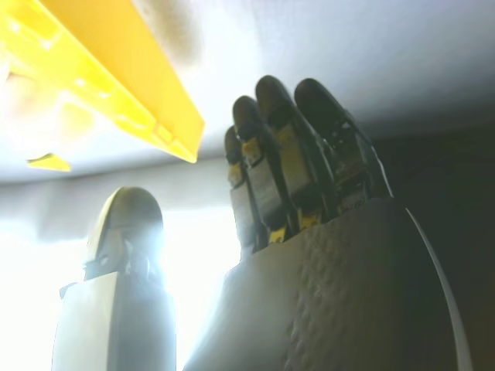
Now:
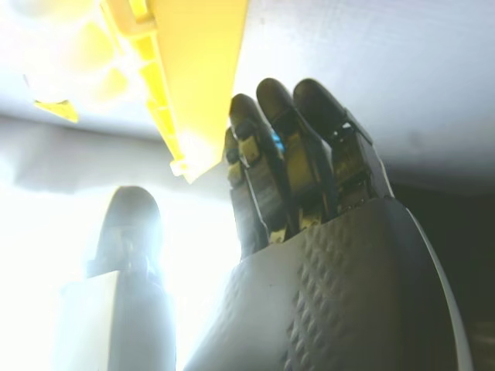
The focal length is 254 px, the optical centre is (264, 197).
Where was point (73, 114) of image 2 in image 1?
[63, 163]
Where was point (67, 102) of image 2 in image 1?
[51, 154]
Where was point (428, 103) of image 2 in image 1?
[371, 35]
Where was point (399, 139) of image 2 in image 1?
[367, 87]
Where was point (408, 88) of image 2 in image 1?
[337, 25]
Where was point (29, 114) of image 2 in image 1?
[33, 175]
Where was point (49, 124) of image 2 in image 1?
[54, 179]
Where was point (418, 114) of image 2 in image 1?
[368, 51]
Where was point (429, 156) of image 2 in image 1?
[412, 95]
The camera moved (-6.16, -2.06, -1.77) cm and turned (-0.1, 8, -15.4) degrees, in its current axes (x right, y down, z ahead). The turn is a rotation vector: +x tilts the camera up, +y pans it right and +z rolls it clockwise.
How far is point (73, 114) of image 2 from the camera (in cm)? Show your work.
In image 1: (63, 163)
Lens distortion: small
With the camera's turn undone = (63, 163) rotated by (0.1, -8, 15.4) degrees = (18, 94)
Shift in x = 18 - 73 = -55 px
Pixels from centre = 18 - 264 = -246 px
Depth = (focal length * move right - pixels from centre * move ahead) / shift = (254 * (-6.16) - (-246) * (-1.77)) / (-55) = (-1564.64 - 435.42) / (-55) = -2000.06 / (-55) = 36.4 cm
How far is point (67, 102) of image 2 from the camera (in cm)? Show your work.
In image 1: (51, 154)
Lens distortion: small
With the camera's turn undone = (51, 154) rotated by (0.1, -8, 15.4) degrees = (6, 80)
Shift in x = 6 - 67 = -61 px
Pixels from centre = 6 - 264 = -258 px
Depth = (focal length * move right - pixels from centre * move ahead) / shift = (254 * (-6.16) - (-258) * (-1.77)) / (-61) = (-1564.64 - 456.66) / (-61) = -2021.3 / (-61) = 33.1 cm
